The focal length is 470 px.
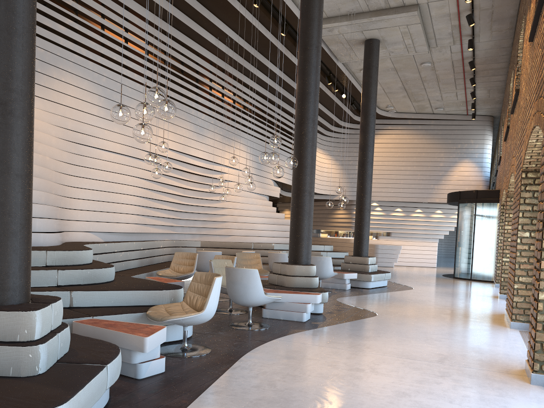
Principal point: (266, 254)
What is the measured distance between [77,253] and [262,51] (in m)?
8.59

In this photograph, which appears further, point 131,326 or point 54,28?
point 54,28

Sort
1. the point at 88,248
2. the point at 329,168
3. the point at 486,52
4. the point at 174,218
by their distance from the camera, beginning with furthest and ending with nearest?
1. the point at 329,168
2. the point at 486,52
3. the point at 174,218
4. the point at 88,248

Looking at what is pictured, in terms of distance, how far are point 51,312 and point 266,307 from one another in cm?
401

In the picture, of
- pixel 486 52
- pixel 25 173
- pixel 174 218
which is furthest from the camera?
pixel 486 52

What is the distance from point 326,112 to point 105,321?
572 inches

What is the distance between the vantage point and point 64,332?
298 centimetres

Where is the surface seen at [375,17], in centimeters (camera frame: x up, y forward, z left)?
(519, 1024, -239)

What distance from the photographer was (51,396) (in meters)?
2.30

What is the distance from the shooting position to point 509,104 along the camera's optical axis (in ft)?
39.6

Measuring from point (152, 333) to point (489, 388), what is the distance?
2.79 meters

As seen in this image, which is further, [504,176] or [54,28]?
[504,176]

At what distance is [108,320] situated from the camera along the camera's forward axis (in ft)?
13.6

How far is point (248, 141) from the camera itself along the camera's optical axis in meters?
13.1

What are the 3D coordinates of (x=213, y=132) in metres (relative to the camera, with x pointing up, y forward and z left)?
(2.99, 11.45, 1.29)

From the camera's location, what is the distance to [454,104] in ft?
56.0

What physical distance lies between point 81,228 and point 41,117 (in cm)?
183

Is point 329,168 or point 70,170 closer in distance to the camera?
point 70,170

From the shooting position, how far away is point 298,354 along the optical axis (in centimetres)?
469

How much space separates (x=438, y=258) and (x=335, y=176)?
1455cm

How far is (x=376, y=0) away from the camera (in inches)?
386

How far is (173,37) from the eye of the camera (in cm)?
990

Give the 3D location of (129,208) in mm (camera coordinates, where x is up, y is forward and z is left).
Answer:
(880, 8927, 2615)
